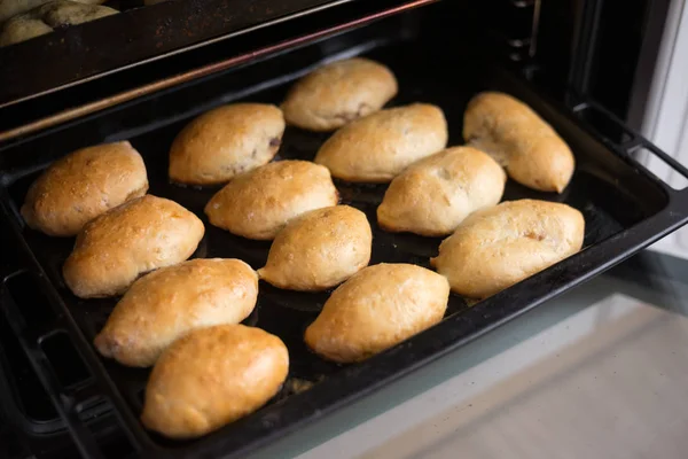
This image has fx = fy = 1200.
<question>Depth ordering question: point (140, 20) in front of point (555, 80) relative to the camera? Answer yes or no.</question>
<answer>yes</answer>
<question>From where the camera stands, is point (536, 41) or the golden brown bun located at (177, 308) closer?</question>
<answer>The golden brown bun located at (177, 308) sits closer.</answer>
<question>Is distance camera to point (468, 170) smaller than 2000 mm? Answer yes or no.</question>
<answer>yes</answer>
<question>I'm wondering how far point (555, 80) is from the golden brown bun located at (177, 308).</question>
<answer>That's roughly 372 mm.</answer>
